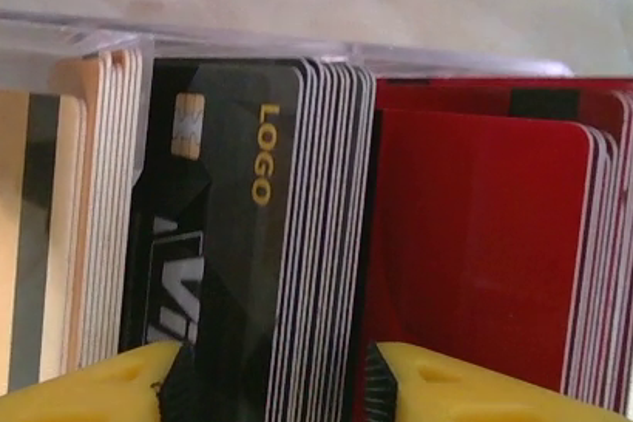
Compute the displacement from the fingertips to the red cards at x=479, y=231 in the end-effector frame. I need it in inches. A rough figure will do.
right by 1 inch; up by 1 inch; forward by 0 inches
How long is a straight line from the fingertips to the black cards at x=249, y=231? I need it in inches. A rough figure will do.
~1 inch
